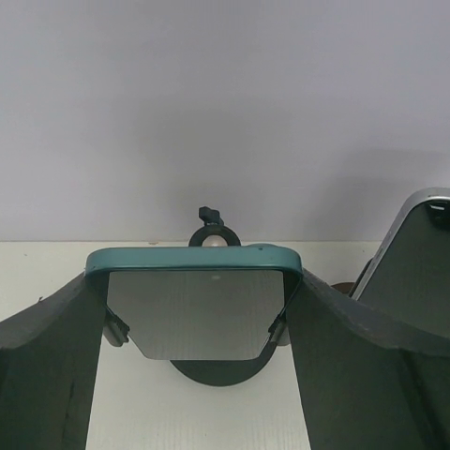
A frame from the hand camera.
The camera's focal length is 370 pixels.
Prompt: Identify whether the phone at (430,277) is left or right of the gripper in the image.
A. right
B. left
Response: A

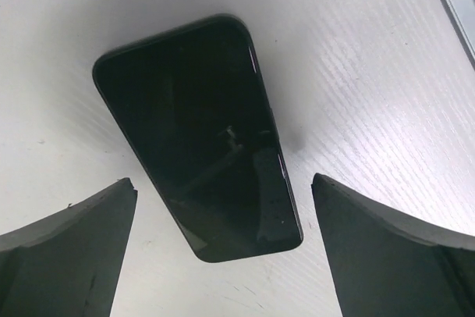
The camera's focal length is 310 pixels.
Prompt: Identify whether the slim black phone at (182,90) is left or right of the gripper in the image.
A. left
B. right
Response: A

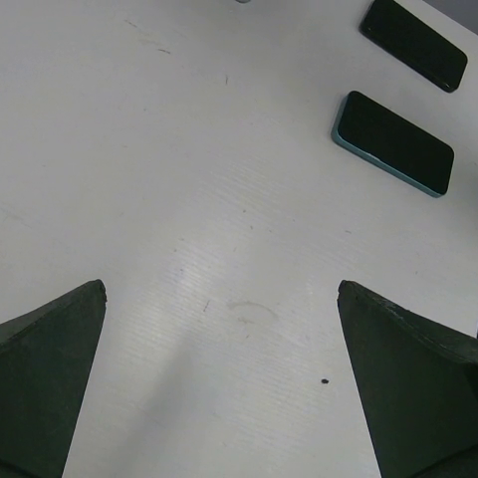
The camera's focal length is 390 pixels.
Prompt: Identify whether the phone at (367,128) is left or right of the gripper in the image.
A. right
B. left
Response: A

